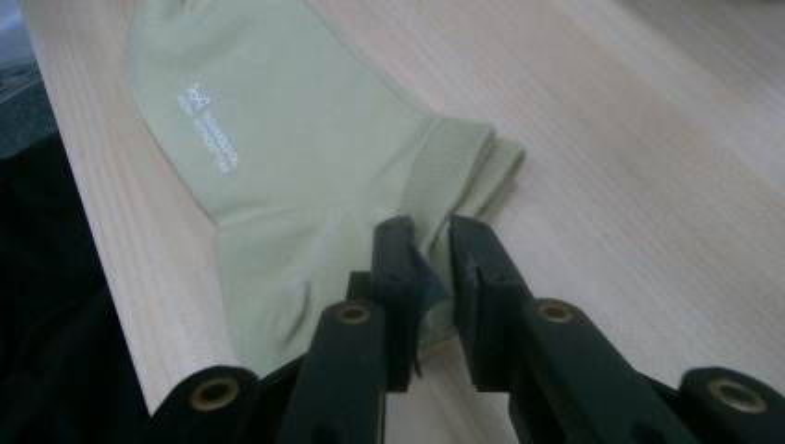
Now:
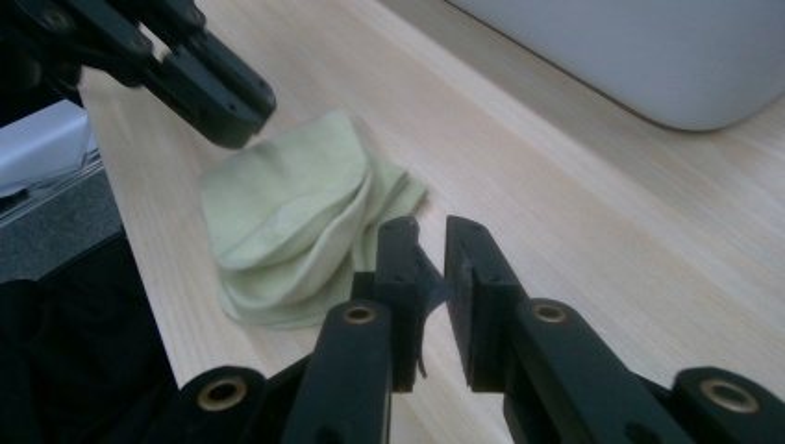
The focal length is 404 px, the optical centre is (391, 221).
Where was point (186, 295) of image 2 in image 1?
[119, 175]
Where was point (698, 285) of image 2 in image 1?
[749, 186]
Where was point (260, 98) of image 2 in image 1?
moved
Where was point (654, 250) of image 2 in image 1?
[697, 142]
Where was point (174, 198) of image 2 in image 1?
[108, 62]
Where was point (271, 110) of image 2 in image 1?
moved
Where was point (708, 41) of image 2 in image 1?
out of view
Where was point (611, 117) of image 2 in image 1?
out of view
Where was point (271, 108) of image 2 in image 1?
moved
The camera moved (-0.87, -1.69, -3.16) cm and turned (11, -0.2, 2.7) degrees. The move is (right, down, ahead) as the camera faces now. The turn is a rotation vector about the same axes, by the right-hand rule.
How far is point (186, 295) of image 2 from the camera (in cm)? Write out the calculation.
Match in image 1: (119, 175)
Lens distortion: small
Corrected for the turn = (119, 175) rotated by (-11, 0.2, -2.7) degrees = (121, 266)
Disparity in x = 121 − 186 = -65 px
Pixels from centre = 121 − 391 = -270 px
Depth = (focal length × move right − pixels from centre × move ahead) / disparity = (404 × (-0.87) − (-270) × (-3.16)) / (-65) = (-351.48 − 853.2) / (-65) = -1204.68 / (-65) = 18.5 cm
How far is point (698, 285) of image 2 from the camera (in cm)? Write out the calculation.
Match in image 1: (749, 186)
Lens distortion: small
Corrected for the turn = (749, 186) rotated by (-11, 0.2, -2.7) degrees = (751, 247)
Disparity in x = 751 − 698 = 53 px
Pixels from centre = 751 − 391 = 360 px
Depth = (focal length × move right − pixels from centre × move ahead) / disparity = (404 × (-0.87) − 360 × (-3.16)) / 53 = (-351.48 − (-1137.6)) / 53 = 786.12 / 53 = 14.8 cm
